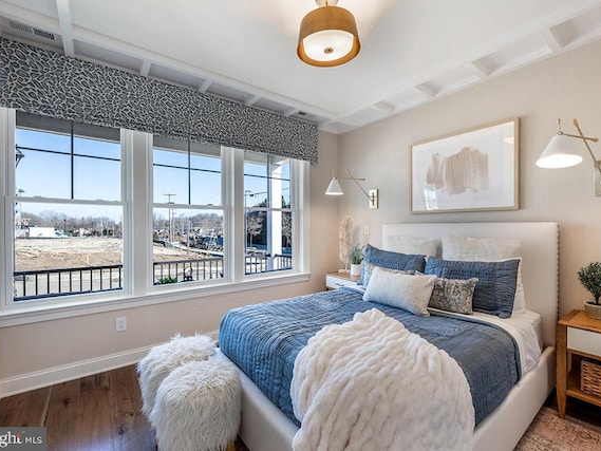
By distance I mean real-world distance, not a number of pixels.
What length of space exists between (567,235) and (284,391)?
2342 mm

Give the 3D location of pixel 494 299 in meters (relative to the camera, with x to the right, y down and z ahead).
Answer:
(1.37, 0.52, 2.01)

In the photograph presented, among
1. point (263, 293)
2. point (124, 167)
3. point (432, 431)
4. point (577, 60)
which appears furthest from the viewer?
point (263, 293)

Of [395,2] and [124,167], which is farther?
[124,167]

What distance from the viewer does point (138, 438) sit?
181 cm

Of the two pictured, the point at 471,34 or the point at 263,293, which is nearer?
the point at 471,34

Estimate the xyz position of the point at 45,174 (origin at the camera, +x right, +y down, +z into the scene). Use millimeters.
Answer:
(-2090, -417, 2500)

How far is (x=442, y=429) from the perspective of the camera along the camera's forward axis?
1094 mm

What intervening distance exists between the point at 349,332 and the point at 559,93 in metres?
2.44

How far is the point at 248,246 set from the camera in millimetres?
3555

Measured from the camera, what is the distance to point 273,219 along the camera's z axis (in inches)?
149

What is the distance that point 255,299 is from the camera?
3.45 metres

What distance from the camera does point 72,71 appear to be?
2356 mm

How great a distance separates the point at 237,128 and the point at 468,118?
2317 mm

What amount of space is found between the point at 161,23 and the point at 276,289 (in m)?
2.76

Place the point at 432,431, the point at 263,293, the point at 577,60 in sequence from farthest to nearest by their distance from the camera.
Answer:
the point at 263,293
the point at 577,60
the point at 432,431

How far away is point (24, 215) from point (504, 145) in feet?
13.1

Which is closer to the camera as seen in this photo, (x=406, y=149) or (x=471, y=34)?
(x=471, y=34)

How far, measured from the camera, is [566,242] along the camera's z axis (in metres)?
2.15

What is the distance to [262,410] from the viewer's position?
150 centimetres

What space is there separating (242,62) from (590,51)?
2612 mm

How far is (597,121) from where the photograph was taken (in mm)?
2014

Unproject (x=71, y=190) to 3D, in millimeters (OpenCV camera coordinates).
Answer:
(-1954, -297, 2588)
